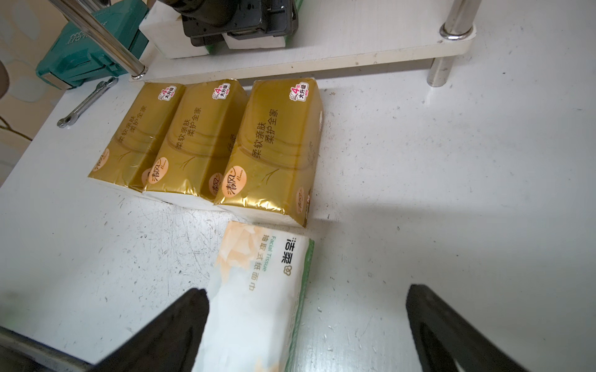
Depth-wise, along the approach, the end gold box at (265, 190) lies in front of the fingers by 5 inches.
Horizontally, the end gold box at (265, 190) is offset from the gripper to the left.
